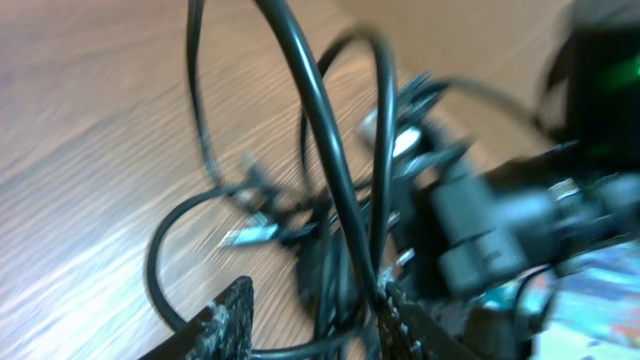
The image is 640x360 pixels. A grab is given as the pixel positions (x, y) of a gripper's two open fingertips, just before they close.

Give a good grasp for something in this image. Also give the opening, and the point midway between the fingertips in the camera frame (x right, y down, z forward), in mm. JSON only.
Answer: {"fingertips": [[189, 140], [210, 135]], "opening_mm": 30, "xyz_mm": [-164, -58, 441]}

